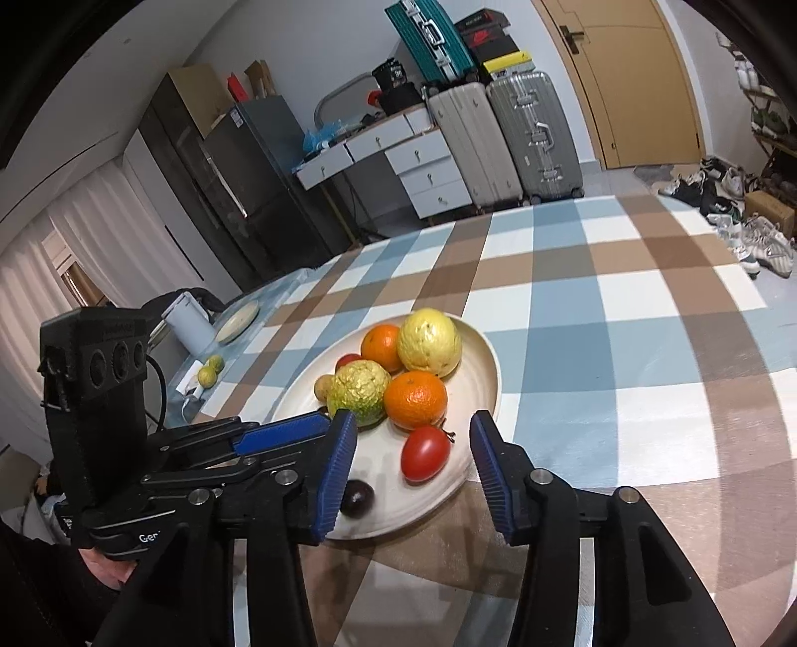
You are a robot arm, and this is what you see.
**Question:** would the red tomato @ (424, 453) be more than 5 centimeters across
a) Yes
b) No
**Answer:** b) No

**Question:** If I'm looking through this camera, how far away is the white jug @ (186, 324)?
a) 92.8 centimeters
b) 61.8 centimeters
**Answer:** a) 92.8 centimeters

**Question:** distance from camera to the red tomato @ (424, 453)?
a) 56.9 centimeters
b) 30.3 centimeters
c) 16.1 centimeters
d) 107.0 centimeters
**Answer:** c) 16.1 centimeters

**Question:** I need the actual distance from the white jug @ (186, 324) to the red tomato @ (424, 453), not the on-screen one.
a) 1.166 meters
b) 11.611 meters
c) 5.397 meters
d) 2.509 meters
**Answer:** a) 1.166 meters

